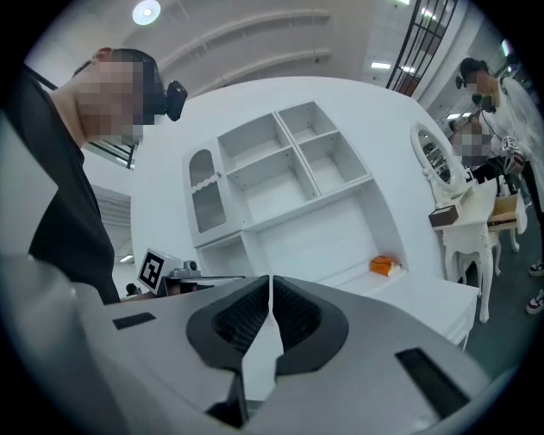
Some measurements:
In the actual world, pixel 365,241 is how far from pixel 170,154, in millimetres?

1987 millimetres.

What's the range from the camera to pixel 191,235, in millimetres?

643 millimetres.

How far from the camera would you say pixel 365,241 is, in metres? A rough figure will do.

0.71 metres.

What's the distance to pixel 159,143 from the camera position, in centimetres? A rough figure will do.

128 centimetres.

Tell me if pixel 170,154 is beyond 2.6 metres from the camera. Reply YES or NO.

NO.

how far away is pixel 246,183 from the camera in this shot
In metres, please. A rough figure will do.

0.82 metres.

